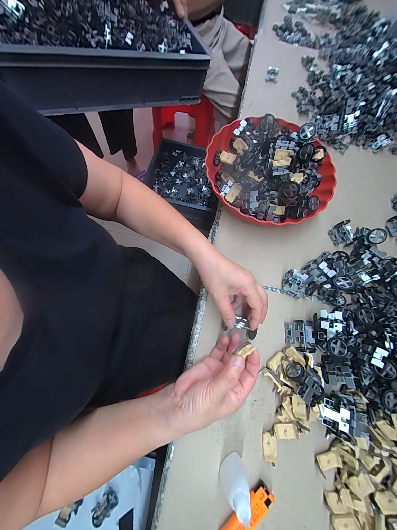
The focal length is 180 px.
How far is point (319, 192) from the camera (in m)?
0.303
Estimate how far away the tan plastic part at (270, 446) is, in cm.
24.8
